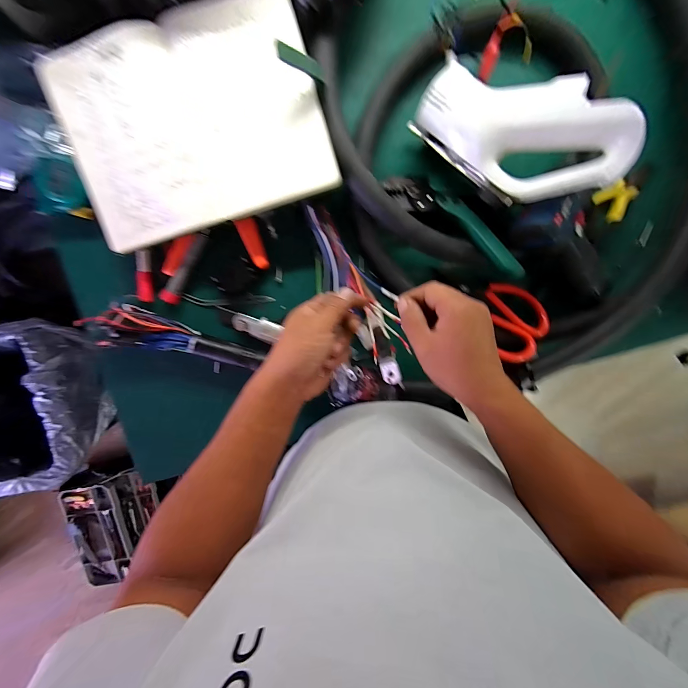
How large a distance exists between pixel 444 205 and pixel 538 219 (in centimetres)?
11.3

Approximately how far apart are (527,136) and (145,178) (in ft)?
1.397

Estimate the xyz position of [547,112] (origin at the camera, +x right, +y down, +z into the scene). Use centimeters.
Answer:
(20.6, -23.4, 31.8)

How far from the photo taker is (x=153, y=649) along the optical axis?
0.619 ft

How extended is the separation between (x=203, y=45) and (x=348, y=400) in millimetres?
446

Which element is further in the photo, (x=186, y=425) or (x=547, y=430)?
(x=186, y=425)

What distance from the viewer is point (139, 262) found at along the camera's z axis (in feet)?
1.356

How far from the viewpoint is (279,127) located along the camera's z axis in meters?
0.359

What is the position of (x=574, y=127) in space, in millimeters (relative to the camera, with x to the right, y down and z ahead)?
(223, -210, 305)

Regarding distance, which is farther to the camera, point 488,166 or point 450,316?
point 488,166

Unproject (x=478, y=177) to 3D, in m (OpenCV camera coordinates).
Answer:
(0.163, -0.203, 0.384)

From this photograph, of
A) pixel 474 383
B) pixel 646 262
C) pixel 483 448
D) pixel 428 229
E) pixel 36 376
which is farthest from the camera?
pixel 36 376

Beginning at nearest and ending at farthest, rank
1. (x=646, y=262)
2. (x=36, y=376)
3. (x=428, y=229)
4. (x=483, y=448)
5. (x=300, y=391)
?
(x=300, y=391), (x=483, y=448), (x=428, y=229), (x=646, y=262), (x=36, y=376)

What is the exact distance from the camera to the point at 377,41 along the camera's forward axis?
1.360 ft

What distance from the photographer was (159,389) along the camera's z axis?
491 millimetres

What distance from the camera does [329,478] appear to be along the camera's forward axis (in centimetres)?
27.5

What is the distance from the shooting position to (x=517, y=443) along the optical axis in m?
0.278

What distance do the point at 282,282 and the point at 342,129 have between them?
199 millimetres

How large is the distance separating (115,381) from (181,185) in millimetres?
280

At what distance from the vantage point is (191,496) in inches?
11.19

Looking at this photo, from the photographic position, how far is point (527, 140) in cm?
33.5

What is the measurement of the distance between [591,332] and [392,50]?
1.532ft
